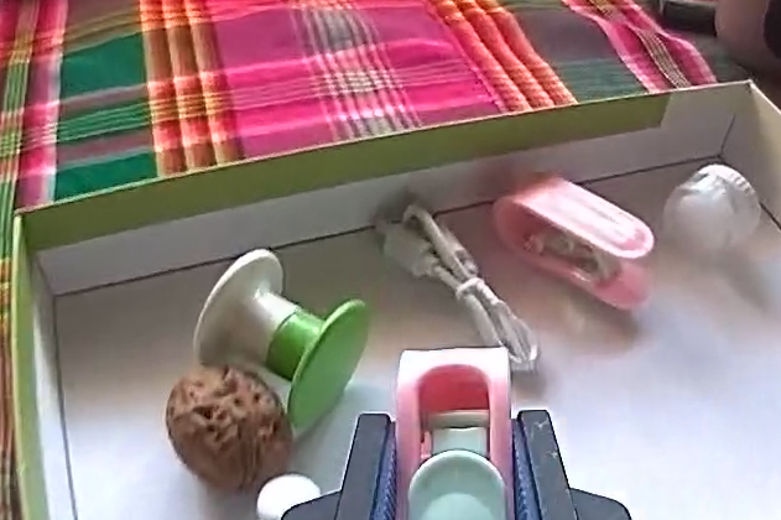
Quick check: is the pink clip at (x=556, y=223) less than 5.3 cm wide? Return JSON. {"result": true}
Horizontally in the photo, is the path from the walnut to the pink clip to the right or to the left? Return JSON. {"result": "right"}
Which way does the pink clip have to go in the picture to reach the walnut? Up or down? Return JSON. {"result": "down"}
